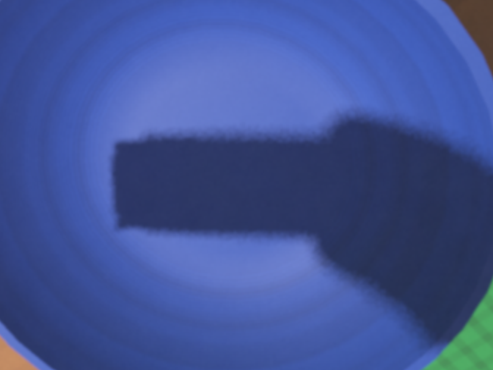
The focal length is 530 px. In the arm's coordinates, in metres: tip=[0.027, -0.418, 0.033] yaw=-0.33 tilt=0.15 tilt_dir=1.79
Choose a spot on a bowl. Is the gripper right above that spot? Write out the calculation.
Bowl: at (217, 165)
Spot straight below the gripper: (254, 213)
Error right in the image: about -0.010 m
Error up in the image: about 0.014 m
Image right, in the arm's axes = (cos(yaw), sin(yaw)) = (cos(-0.33), sin(-0.33)) = (0.946, -0.324)
Image up, in the arm's axes = (-sin(yaw), cos(yaw)) = (0.324, 0.946)
Move = error right * image right + error up * image up = -0.010 * (0.946, -0.324) + 0.014 * (0.324, 0.946) = (-0.005, 0.016) m
Target = tip + move = (0.027, -0.418) + (-0.005, 0.016) = (0.022, -0.402) m
Distance to move = sqrt((-0.005)^2 + 0.016^2) = 0.017 m
Lined up (within 0.02 m)? 0.017 < 0.02, so yes
